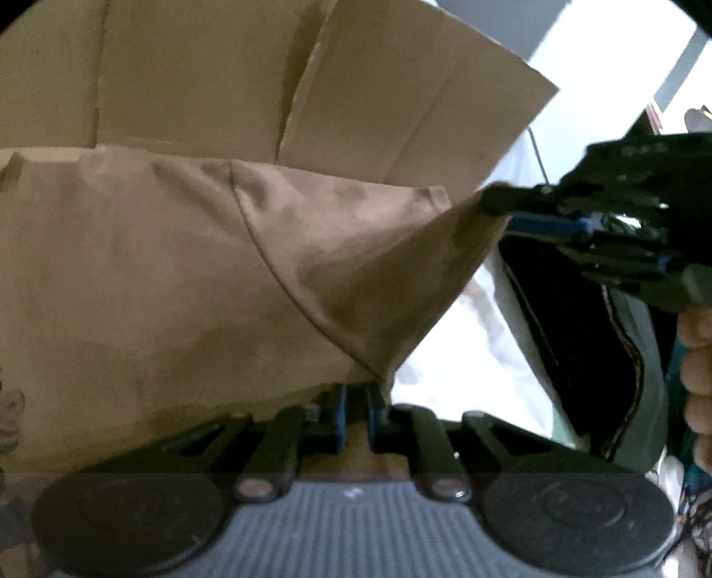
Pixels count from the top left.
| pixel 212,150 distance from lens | 28.5 centimetres |
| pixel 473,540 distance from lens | 4.1 centimetres |
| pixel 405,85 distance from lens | 24.9 centimetres |
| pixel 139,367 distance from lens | 13.3 centimetres |
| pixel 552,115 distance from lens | 29.7 centimetres |
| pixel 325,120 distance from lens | 27.9 centimetres |
